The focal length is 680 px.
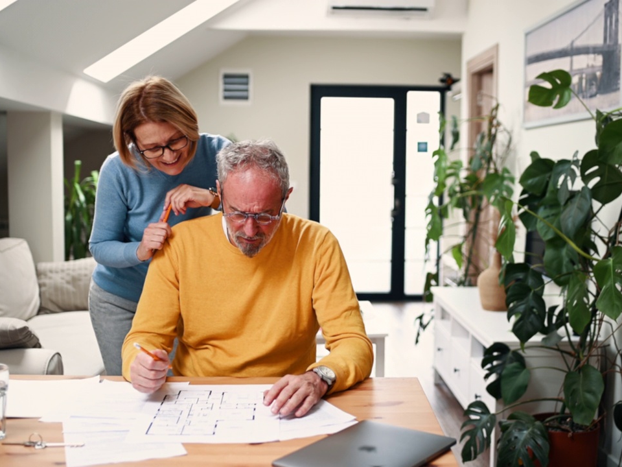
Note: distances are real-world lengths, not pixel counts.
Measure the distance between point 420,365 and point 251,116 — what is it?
9.67 feet

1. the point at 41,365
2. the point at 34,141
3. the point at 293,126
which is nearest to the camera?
the point at 41,365

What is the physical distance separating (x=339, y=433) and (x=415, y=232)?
5.47 m

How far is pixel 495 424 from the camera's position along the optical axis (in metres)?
2.80

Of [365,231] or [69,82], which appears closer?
[69,82]

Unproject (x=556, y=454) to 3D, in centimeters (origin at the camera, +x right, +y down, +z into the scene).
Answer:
(94, 85, 258)

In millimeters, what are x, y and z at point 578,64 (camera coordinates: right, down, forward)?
(1301, -822, 3271)

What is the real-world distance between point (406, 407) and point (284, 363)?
0.42 metres

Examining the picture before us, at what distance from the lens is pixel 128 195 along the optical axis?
6.95 feet

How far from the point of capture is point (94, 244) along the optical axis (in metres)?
2.10

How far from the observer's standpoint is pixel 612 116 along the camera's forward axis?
2.75 m

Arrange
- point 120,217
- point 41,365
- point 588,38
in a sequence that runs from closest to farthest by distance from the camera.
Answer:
point 120,217 → point 41,365 → point 588,38

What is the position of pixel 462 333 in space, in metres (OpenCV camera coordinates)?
(0.83, 0.55, 3.70)

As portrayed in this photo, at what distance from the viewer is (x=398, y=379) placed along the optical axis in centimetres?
163

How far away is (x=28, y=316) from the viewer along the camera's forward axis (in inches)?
156

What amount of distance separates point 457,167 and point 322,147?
2.28m

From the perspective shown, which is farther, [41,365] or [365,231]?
[365,231]

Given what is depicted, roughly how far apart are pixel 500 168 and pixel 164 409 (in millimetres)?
3552

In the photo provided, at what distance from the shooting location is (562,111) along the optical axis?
11.2ft

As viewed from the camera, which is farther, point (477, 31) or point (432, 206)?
point (477, 31)

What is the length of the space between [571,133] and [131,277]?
7.40 ft

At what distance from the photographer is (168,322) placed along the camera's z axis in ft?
5.65

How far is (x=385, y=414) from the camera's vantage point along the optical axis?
1.41 metres
